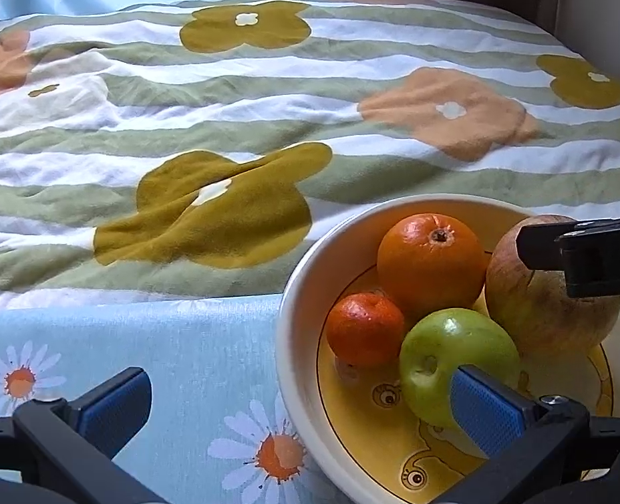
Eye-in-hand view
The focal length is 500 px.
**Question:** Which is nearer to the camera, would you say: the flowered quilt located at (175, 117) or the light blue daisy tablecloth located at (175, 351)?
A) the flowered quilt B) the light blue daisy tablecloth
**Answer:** B)

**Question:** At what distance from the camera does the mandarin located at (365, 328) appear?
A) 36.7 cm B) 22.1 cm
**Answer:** B)

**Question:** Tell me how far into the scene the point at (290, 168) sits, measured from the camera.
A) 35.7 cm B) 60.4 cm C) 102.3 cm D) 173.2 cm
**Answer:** B)

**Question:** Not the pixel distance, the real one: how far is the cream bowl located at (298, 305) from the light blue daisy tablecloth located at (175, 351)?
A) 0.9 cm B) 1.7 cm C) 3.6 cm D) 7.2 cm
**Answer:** D)

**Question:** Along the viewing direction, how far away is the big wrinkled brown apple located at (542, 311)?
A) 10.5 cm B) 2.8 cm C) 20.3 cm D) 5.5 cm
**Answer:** C)

